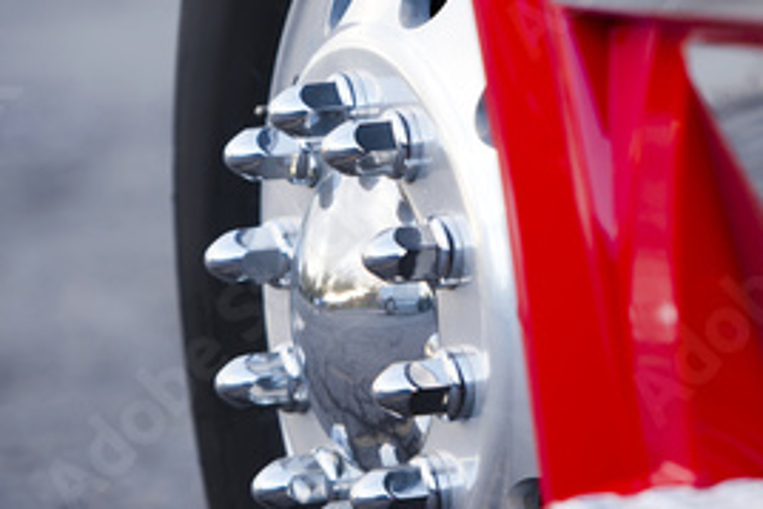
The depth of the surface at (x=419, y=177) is 199.7 cm.
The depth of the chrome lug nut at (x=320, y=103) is 208.6 cm.
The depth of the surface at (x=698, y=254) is 169.6 cm.
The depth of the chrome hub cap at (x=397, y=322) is 201.1 cm.
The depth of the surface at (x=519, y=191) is 176.2 cm.
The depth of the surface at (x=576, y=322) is 173.7 cm.
